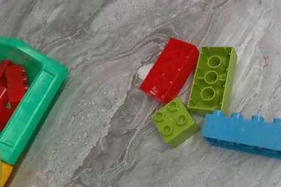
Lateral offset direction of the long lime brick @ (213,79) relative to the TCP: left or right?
Right
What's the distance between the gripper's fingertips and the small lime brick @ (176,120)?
174 mm
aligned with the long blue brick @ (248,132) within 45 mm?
No
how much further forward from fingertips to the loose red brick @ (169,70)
193 mm
